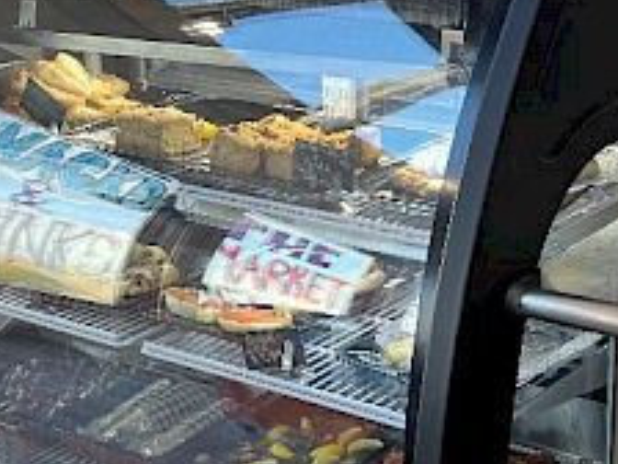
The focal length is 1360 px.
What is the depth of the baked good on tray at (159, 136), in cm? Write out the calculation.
Opposite edges: (113, 127), (215, 133)
Physical size ≈ 14.1 cm
Apparent size = √((215 - 113)² + (133 - 127)²) = 102 px
Distance from the camera = focal length · physical size / apparent size = 1360 · 14.1 / 102 = 188.0 cm
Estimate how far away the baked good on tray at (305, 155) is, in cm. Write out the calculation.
Opposite edges: (210, 142), (381, 160)
Physical size ≈ 22.0 cm
Apparent size = √((381 - 210)² + (160 - 142)²) = 172 px
Distance from the camera = focal length · physical size / apparent size = 1360 · 22.0 / 172 = 174.0 cm
